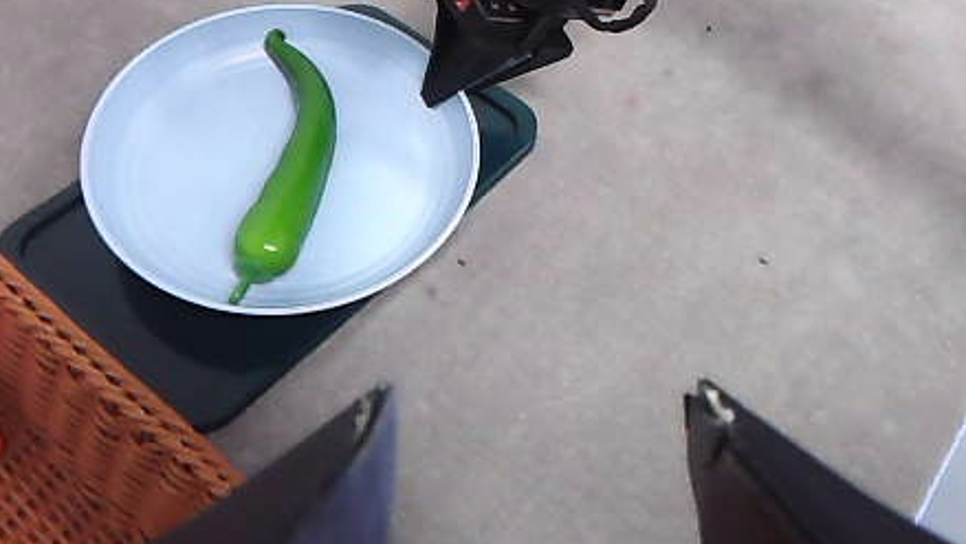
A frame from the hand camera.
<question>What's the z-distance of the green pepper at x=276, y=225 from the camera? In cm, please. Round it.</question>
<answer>51 centimetres</answer>
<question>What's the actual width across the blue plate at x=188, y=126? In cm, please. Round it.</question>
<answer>20 centimetres</answer>
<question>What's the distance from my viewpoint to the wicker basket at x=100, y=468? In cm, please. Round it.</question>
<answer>42 centimetres</answer>
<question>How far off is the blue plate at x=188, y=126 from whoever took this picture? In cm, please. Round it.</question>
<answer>57 centimetres</answer>
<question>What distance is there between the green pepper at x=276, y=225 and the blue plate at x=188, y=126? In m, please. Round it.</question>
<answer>0.11 metres</answer>
